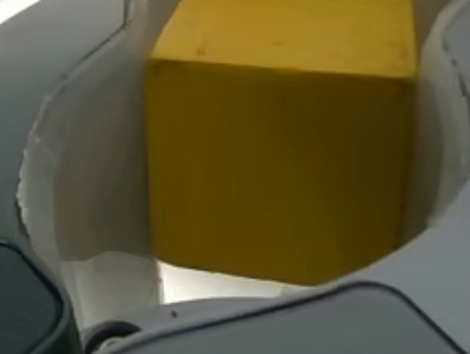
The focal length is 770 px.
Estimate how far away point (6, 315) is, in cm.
6.8
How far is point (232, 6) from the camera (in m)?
0.130
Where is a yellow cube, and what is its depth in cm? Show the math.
Position in the image: (281, 76)
Endpoints: (146, 122), (410, 135)
Size in pixels = √((410 - 146)² + (135 - 122)²) = 264 px
Physical size ≈ 3.9 cm
Depth = focal length · physical size / size in pixels = 770 · 3.9 / 264 = 11.4 cm
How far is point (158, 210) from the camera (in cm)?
12.5
